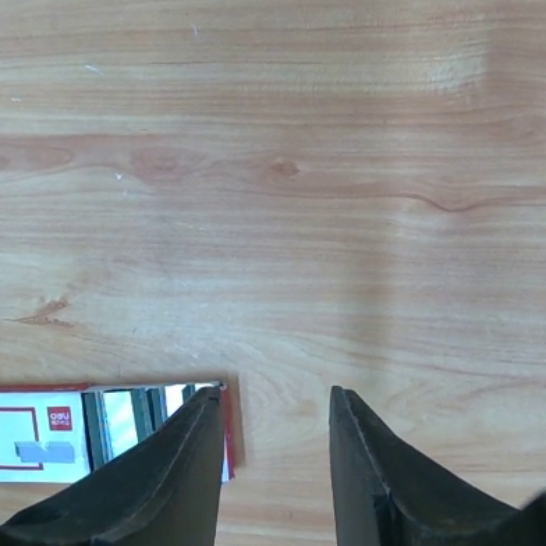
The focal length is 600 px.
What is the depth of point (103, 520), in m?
0.070
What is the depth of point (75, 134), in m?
0.226
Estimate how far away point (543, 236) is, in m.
0.205
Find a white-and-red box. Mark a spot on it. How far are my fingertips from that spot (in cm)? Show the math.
Where the fingertips would meet: at (272, 401), depth: about 14.9 cm
White-and-red box: at (13, 431), depth: about 24.1 cm
Forward = object depth - fingertip depth = 24.1 - 14.9 = 9.2 cm
Right of the fingertips: about -10.6 cm
Down from the fingertips: about 2.3 cm
Distance = sqrt(forward^2 + right^2 + down^2) = sqrt(9.2^2 + (-10.6)^2 + 2.3^2) = 14.2 cm
